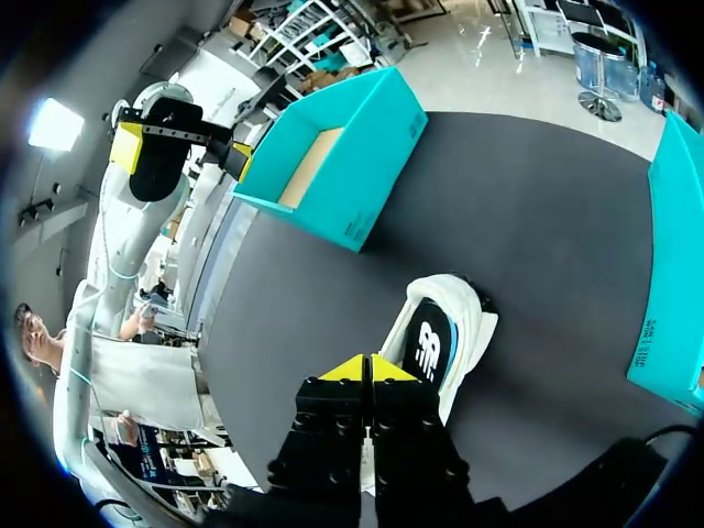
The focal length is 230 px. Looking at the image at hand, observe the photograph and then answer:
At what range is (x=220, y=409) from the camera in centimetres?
52.9

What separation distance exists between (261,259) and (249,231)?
0.174 m

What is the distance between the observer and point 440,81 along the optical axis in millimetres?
1509

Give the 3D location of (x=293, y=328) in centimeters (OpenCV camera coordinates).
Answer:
(-14.5, 10.9, 41.3)

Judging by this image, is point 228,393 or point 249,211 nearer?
point 228,393

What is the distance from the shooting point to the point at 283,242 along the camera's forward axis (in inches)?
20.29

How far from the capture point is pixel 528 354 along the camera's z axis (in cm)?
19.8

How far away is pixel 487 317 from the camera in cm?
22.6

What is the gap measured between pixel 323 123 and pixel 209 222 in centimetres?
98.9

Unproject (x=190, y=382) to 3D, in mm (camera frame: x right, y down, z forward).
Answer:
(-704, 439, 629)

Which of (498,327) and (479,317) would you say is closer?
(479,317)

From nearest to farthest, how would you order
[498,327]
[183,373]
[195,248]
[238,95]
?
[498,327] → [183,373] → [195,248] → [238,95]

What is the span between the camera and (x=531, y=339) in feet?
0.660

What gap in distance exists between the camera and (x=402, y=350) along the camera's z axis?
216 millimetres

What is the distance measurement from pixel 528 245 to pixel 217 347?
840 mm

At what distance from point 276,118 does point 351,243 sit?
3.784 feet

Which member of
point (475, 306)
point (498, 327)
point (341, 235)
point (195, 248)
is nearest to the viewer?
point (475, 306)

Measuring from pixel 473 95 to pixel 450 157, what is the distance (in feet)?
5.460

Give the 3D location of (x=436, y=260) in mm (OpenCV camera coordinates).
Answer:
(88, -14, 296)

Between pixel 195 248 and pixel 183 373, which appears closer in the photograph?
pixel 183 373

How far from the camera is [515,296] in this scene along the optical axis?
0.741 ft

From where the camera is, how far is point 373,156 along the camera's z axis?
31.5 centimetres

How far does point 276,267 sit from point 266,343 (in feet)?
0.568
